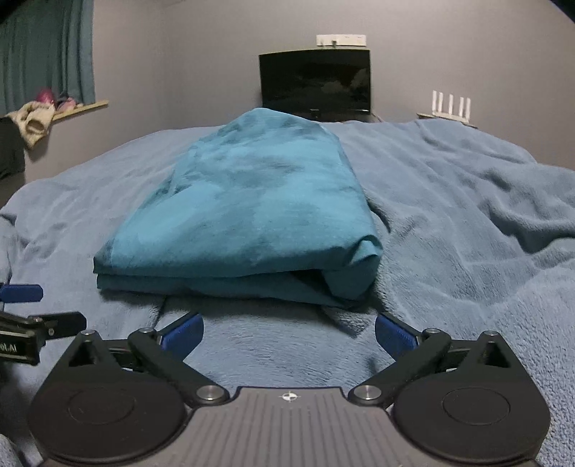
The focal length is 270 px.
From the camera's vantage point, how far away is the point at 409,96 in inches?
64.94

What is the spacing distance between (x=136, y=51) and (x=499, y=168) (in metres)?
2.924

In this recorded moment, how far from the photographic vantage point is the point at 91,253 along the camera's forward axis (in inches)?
12.38

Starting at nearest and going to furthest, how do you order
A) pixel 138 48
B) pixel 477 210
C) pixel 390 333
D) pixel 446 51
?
pixel 390 333 → pixel 477 210 → pixel 446 51 → pixel 138 48

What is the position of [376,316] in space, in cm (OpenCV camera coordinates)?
(6.7, 5.3, 20.1)

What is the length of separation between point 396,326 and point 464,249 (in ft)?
0.695

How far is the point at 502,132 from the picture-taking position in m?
1.491

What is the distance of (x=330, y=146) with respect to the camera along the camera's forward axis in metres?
0.361

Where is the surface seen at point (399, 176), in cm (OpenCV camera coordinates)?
(19.9, -13.6, 45.6)

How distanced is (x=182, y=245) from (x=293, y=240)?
9.0 cm

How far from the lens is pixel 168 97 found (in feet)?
7.186

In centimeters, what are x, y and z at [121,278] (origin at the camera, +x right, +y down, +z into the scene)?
(-17.0, 2.9, 22.6)

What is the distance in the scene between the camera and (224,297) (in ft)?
0.789

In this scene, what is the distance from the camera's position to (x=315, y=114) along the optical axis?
176.8 centimetres

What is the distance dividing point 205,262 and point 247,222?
0.045 meters

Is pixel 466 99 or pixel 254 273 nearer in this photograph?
pixel 254 273

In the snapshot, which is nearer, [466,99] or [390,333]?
[390,333]

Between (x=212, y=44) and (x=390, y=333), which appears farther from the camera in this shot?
(x=212, y=44)

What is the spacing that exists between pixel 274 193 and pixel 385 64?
2039 mm

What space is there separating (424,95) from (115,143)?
8.512ft

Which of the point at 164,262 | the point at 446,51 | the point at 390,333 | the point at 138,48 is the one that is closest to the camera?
the point at 390,333

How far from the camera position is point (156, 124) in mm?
2256

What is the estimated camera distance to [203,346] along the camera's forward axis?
0.200 m
